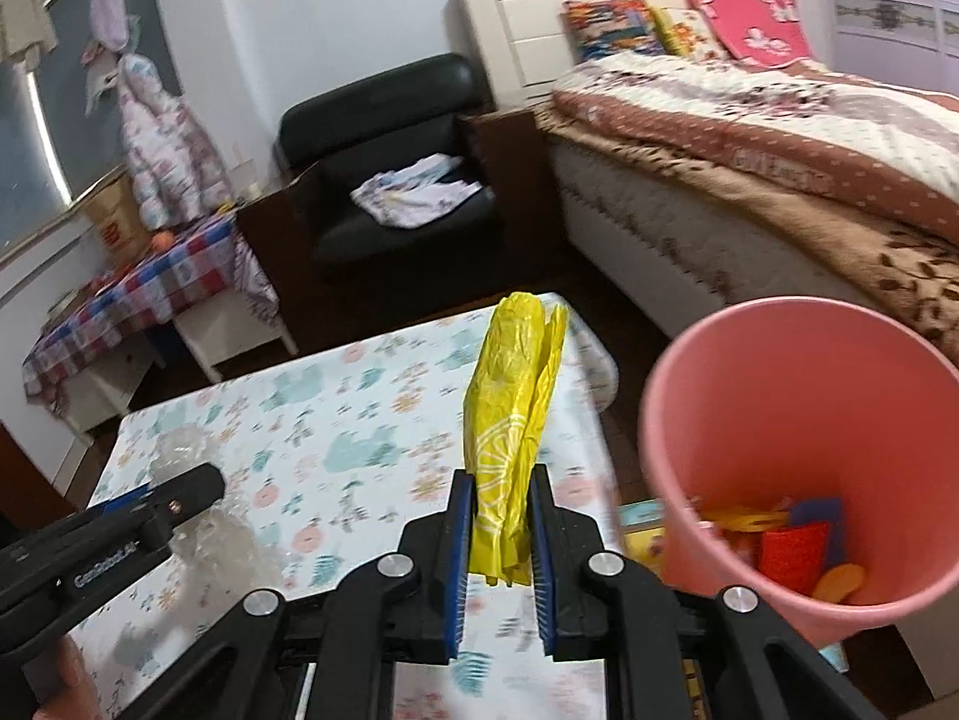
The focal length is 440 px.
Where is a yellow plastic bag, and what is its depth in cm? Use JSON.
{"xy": [509, 391], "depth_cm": 12.8}
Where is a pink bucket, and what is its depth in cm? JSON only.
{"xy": [800, 397], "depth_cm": 28.1}
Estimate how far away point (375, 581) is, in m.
0.07
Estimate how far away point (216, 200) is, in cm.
143.6
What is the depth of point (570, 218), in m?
1.26
